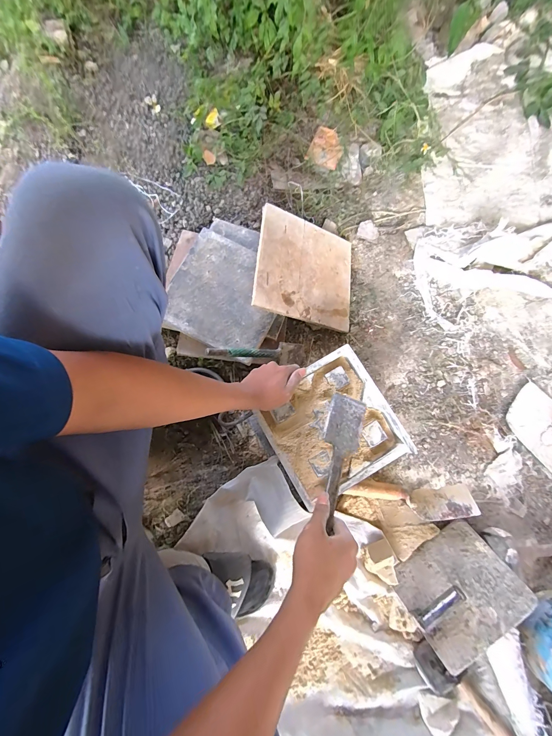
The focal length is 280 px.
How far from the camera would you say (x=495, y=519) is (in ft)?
2.03

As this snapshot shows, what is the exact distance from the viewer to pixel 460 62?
33.58 inches

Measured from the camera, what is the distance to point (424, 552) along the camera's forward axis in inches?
23.41

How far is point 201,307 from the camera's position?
0.64m

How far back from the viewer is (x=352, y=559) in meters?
0.36

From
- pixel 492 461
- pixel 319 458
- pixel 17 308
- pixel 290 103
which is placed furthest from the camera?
pixel 290 103

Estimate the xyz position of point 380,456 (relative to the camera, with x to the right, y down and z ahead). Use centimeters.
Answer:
(19.4, 16.5, 52.6)

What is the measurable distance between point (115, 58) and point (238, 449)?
3.583ft

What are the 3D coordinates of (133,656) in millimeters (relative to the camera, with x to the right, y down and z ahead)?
(-160, 324, 318)

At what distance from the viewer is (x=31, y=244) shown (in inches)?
10.09

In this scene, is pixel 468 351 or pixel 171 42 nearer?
pixel 468 351

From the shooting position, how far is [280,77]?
748 millimetres

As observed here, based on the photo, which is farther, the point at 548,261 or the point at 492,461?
the point at 548,261

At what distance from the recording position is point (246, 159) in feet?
2.48

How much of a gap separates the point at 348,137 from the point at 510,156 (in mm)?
477

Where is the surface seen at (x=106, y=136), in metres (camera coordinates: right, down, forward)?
(-0.458, -0.625, 0.765)

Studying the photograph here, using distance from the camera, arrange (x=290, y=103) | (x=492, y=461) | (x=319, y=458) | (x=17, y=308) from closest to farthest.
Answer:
(x=17, y=308)
(x=319, y=458)
(x=492, y=461)
(x=290, y=103)

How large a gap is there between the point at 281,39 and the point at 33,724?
1139 mm

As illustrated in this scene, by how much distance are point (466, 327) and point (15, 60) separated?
1.38 metres

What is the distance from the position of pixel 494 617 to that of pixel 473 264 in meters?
0.75

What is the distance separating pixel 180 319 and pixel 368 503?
572 mm

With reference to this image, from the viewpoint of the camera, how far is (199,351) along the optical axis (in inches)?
26.22
